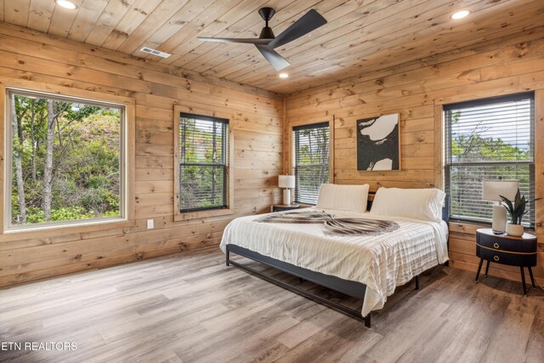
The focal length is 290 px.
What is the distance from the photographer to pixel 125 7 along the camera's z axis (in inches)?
105

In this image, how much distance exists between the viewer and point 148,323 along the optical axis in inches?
88.9

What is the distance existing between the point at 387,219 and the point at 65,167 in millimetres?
3836

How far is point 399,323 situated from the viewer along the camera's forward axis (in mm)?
2266

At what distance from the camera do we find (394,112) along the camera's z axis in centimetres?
411

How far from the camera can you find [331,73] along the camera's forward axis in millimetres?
4461

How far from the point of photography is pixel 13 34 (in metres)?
2.97

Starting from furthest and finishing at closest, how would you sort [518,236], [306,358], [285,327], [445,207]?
[445,207], [518,236], [285,327], [306,358]

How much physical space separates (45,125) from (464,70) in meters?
4.89

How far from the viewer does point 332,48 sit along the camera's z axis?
3529 millimetres

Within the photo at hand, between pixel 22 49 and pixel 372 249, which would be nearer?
pixel 372 249

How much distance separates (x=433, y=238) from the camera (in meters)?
3.03

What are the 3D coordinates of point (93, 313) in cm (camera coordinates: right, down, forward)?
(-147, 109, 241)

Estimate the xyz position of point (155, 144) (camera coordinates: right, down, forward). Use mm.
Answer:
(-1587, -496, 3967)

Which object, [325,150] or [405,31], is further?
[325,150]

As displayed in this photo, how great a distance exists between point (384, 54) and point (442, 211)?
6.82 ft

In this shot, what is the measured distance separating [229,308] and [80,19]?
311 cm

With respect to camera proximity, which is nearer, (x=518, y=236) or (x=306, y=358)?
(x=306, y=358)

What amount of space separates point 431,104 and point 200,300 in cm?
358

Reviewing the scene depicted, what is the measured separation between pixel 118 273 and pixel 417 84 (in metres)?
4.41

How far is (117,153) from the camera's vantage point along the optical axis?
3771 millimetres

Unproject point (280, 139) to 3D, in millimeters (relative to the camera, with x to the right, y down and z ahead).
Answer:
(171, -796, 5582)

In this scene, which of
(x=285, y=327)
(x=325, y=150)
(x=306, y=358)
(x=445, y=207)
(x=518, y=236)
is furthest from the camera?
(x=325, y=150)
